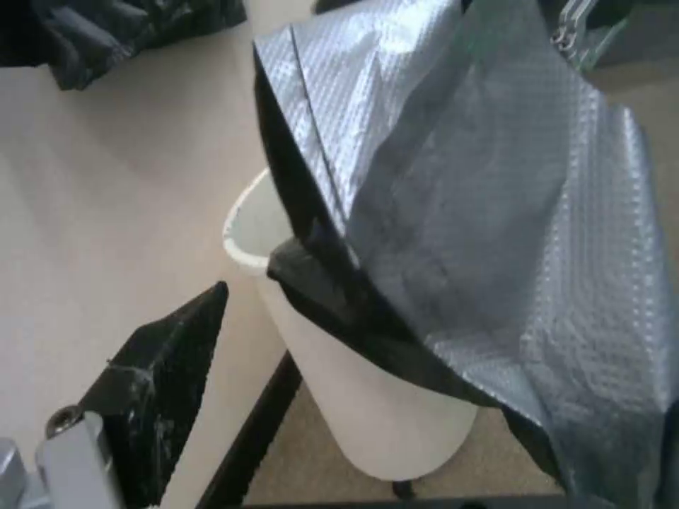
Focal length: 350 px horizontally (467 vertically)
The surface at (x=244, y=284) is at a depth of 46.5 cm.
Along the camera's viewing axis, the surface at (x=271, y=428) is 48.0 cm out.
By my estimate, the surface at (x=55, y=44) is 26.4 cm from the camera.
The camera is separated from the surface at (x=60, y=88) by 29.1 cm.
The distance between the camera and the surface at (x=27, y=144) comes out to 29.5 cm.
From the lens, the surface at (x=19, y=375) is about 29.1 cm away.
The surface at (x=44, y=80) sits 30.3 cm from the camera.
